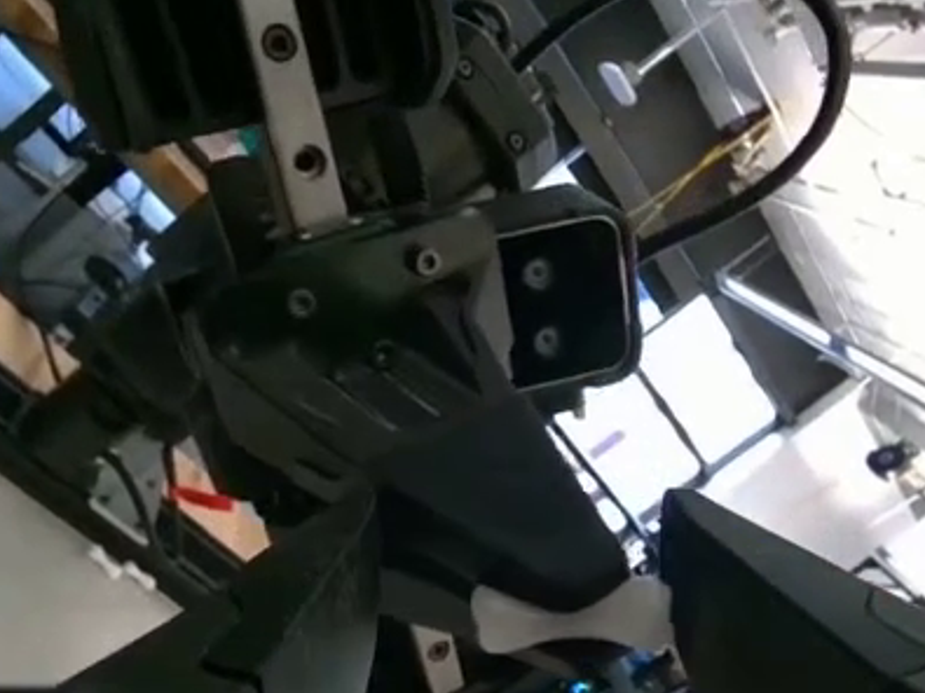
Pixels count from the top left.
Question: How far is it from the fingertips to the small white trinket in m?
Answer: 0.014 m

